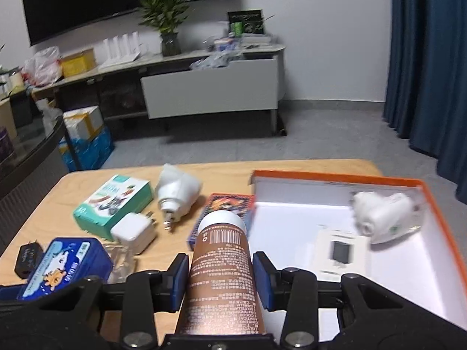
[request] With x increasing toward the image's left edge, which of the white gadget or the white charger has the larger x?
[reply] the white charger
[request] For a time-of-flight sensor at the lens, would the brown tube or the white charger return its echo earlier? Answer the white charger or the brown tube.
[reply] the brown tube
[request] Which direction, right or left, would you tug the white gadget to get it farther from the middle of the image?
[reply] right
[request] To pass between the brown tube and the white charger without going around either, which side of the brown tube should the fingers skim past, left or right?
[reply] left
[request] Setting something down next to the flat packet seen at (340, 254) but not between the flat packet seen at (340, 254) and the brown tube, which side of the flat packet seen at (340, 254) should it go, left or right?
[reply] right
